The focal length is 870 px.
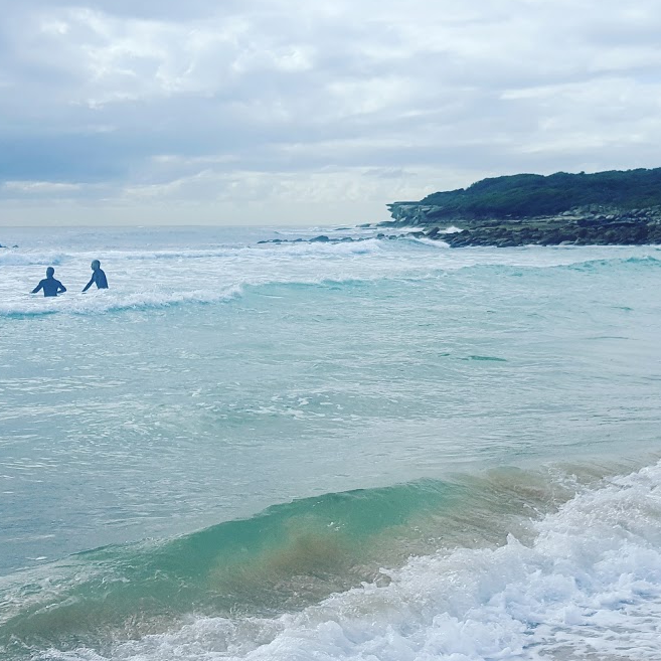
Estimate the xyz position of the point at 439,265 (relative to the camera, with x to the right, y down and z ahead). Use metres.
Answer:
(4.84, -2.92, 38.52)

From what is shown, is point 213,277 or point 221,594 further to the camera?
point 213,277

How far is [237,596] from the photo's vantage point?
4838mm

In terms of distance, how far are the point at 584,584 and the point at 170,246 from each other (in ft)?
235

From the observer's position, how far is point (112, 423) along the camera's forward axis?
28.5 feet

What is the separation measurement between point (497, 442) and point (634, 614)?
308 cm

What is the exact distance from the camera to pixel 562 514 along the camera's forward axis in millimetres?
5935

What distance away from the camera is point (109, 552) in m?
5.25

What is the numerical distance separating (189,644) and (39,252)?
47.7 m

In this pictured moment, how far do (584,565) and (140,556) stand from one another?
8.77ft

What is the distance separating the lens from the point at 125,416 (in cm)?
901

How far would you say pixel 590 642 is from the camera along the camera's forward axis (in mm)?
4404

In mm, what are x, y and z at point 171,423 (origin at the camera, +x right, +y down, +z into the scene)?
(-1585, 922, 8711)

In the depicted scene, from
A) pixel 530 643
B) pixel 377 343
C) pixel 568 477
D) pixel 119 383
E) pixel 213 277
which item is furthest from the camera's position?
pixel 213 277

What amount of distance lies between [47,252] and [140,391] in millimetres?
40977

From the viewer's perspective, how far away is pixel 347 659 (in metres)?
4.11

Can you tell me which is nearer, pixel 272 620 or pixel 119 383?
pixel 272 620

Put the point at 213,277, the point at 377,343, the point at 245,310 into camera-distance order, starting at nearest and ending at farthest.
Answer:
1. the point at 377,343
2. the point at 245,310
3. the point at 213,277

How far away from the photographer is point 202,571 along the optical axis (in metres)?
5.04

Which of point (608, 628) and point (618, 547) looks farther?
point (618, 547)

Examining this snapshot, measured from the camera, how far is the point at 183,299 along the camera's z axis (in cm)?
2204

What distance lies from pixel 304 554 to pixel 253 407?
13.3ft

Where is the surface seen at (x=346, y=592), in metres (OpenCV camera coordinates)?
(0.09, 1.46, 4.88)
